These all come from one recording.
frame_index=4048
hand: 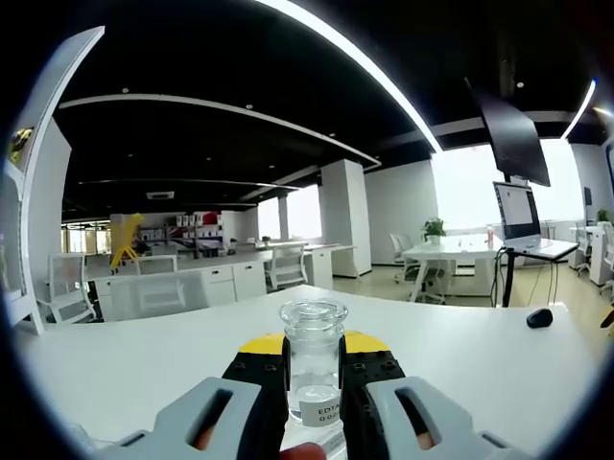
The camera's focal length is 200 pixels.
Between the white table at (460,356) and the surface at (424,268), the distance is 1.76 m.
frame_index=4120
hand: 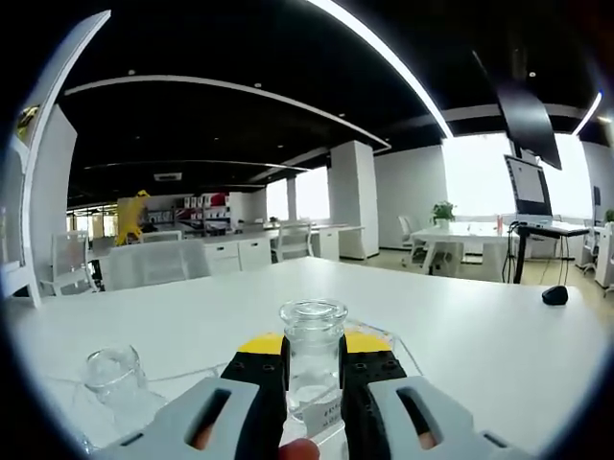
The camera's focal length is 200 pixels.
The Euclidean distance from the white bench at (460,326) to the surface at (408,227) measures 2.62 m.
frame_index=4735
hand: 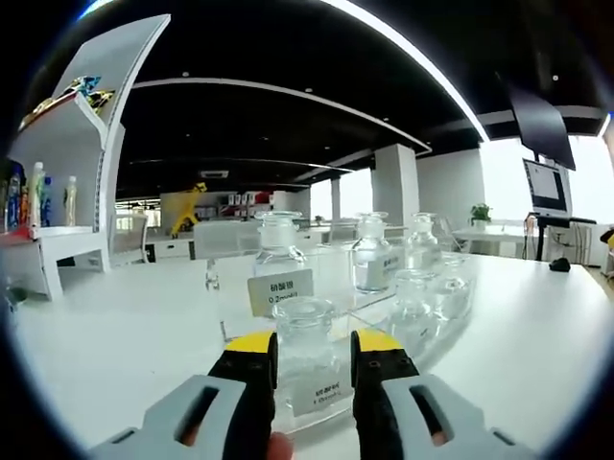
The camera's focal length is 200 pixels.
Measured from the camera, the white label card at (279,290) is 0.14 m away.
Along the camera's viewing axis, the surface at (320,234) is 2.59 m out.
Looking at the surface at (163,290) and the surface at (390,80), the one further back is the surface at (390,80).
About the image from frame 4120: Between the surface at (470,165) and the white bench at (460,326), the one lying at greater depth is the surface at (470,165).
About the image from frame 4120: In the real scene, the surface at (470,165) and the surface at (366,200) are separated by 2.64 m, point to point.
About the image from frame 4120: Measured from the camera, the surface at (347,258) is 4.22 m away.
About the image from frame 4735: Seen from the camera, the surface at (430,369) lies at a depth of 0.14 m.
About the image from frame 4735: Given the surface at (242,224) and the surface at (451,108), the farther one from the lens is the surface at (451,108).
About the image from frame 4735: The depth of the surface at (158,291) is 0.36 m.
